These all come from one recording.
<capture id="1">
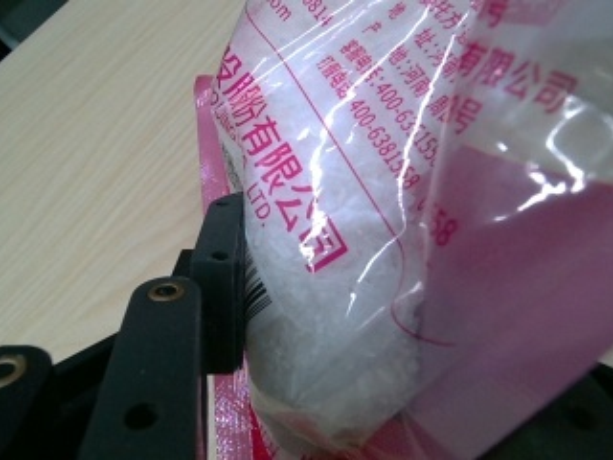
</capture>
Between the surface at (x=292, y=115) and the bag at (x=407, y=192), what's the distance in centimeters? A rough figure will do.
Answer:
The estimated distance from the bag at (x=407, y=192) to the surface at (x=292, y=115) is 3 centimetres.
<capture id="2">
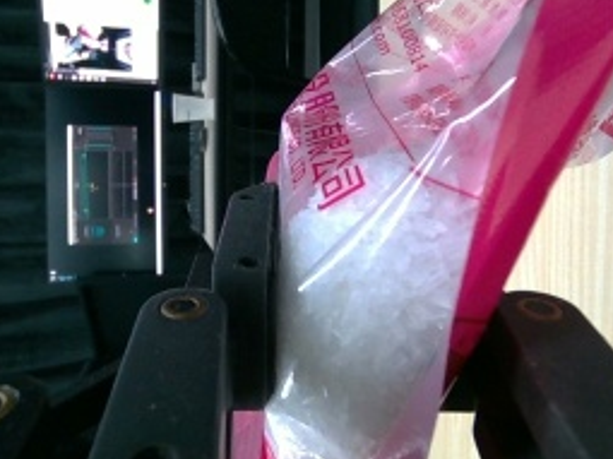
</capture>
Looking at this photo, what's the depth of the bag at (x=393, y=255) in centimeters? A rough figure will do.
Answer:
The depth of the bag at (x=393, y=255) is 7 centimetres.
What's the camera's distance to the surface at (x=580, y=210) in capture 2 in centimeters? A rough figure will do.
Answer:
The range from the camera to the surface at (x=580, y=210) in capture 2 is 30 centimetres.
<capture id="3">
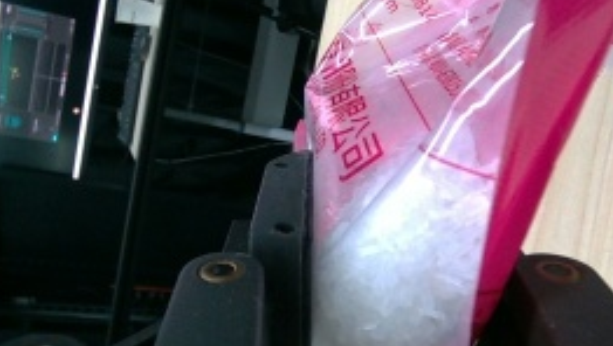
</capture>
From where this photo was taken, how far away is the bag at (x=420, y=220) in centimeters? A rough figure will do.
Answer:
The distance from the camera to the bag at (x=420, y=220) is 7 centimetres.
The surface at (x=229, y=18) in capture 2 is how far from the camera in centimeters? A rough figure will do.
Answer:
The distance from the camera to the surface at (x=229, y=18) in capture 2 is 108 centimetres.
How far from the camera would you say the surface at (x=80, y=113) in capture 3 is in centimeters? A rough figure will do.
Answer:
Measured from the camera, the surface at (x=80, y=113) in capture 3 is 156 centimetres away.
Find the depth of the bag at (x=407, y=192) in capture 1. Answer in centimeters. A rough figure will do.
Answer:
As far as I can tell, the bag at (x=407, y=192) in capture 1 is 8 centimetres from the camera.
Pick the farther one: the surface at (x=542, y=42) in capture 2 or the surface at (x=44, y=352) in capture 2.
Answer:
Of the pair the surface at (x=542, y=42) in capture 2 and the surface at (x=44, y=352) in capture 2, the one farther out is the surface at (x=44, y=352) in capture 2.
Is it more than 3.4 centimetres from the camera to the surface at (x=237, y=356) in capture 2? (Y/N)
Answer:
Y.
